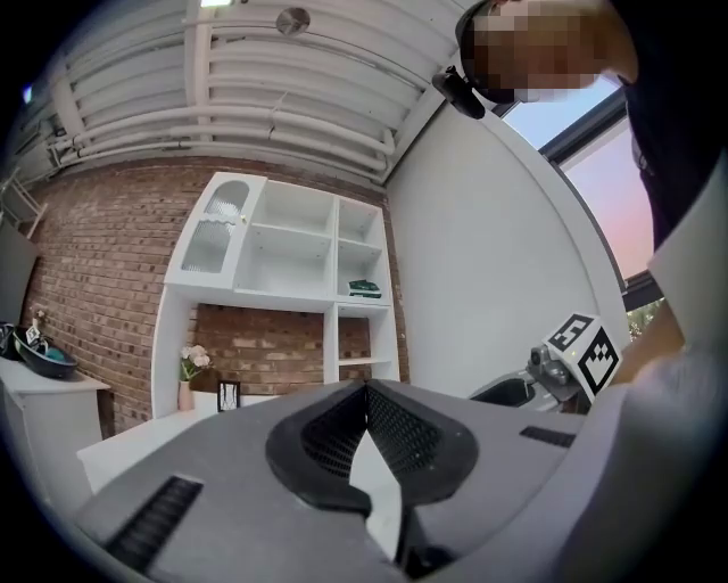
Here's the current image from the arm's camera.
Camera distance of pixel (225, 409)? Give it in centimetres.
Close to 54.9 centimetres.
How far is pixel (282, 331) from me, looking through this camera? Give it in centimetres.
It's roughly 88.6 centimetres from the lens.
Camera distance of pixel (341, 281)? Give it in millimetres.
1053 millimetres.
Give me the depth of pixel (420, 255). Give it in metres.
The depth is 1.184 metres.
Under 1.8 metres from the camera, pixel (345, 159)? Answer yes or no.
yes
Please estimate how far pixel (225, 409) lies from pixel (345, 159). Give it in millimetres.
Looks like 1916 millimetres.
